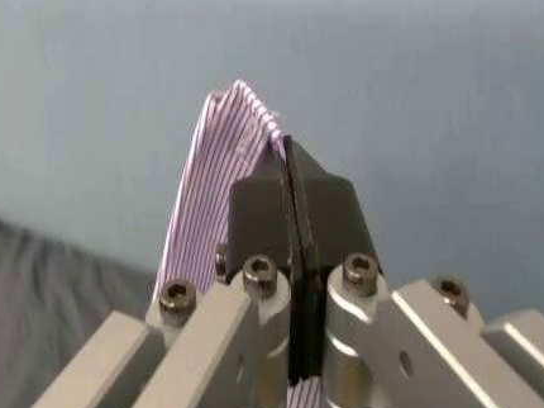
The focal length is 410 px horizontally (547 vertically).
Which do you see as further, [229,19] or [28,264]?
[28,264]

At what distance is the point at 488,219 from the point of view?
0.39 metres

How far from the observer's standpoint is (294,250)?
0.10 m

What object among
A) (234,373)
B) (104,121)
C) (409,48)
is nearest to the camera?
(234,373)

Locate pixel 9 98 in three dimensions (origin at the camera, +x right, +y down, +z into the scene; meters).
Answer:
(-0.359, -0.108, 0.530)

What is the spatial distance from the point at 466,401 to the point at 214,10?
0.36m

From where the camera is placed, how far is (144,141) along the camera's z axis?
1.589ft

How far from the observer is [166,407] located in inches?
2.39

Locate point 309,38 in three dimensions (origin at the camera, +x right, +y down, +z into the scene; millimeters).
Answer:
(32, -109, 361)

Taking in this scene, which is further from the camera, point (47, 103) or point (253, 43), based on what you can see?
point (47, 103)

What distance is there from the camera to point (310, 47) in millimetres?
364

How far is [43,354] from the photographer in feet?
1.72

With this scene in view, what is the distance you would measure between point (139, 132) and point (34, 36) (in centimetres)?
15.3

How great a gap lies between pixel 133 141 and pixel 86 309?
0.20 metres

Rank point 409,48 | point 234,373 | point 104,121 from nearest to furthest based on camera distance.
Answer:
1. point 234,373
2. point 409,48
3. point 104,121

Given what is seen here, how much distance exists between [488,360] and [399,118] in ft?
1.05

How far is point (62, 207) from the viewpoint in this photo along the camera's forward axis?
0.61m

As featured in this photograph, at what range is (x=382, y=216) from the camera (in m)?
0.43

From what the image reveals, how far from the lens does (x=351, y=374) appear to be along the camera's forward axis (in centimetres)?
9.4

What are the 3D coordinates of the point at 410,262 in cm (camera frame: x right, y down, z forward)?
(14.4, 4.6, 44.5)

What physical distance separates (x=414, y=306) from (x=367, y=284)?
0.57 inches

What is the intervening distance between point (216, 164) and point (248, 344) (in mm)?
73

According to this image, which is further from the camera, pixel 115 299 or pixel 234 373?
pixel 115 299
